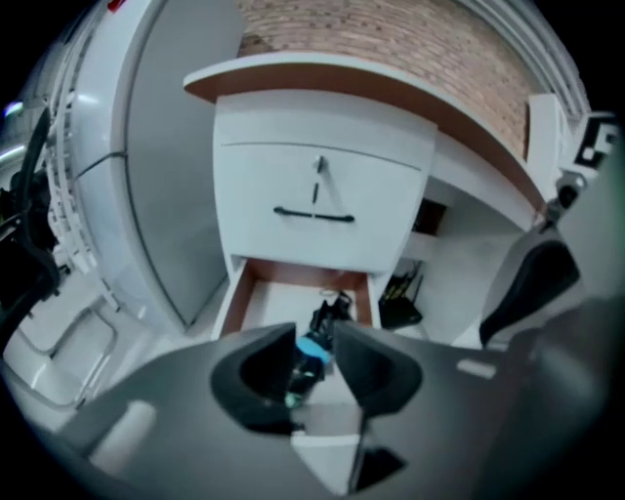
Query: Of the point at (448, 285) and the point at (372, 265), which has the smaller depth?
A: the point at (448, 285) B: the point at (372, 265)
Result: B
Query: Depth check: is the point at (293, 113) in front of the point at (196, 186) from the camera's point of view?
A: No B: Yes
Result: B
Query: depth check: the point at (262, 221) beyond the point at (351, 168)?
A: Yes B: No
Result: A
